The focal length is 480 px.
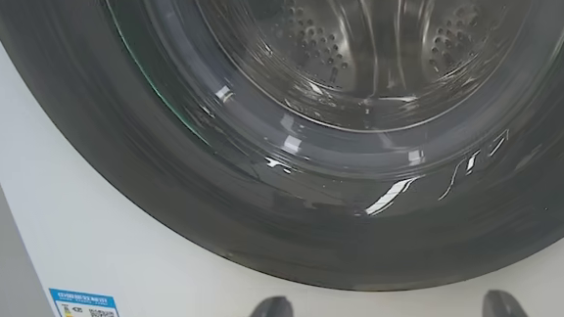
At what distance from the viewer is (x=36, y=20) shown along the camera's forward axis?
1.157ft

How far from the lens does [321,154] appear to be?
411 mm

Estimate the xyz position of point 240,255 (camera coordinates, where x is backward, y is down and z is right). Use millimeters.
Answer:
(-416, 82, -34)

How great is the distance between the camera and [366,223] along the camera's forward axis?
1.242 feet

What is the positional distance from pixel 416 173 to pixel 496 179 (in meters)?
0.066

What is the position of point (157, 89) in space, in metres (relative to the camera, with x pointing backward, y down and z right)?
(-0.382, -0.048, -0.086)

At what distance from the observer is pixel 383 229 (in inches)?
14.81

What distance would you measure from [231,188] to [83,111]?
112 mm

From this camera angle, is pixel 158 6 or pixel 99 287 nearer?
pixel 158 6

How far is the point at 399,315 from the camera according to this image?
1.532ft

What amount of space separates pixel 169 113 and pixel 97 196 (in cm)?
12.1

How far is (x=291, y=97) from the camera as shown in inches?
16.59

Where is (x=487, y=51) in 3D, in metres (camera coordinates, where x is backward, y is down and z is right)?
(-0.354, -0.083, 0.154)

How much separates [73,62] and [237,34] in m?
0.114

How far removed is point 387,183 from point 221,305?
22.7 centimetres

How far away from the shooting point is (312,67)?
1.358ft

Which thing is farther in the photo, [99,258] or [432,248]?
[99,258]

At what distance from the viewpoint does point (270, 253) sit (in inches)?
16.05

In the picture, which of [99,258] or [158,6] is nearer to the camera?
[158,6]

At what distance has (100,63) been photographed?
1.210 ft

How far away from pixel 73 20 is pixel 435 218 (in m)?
0.282
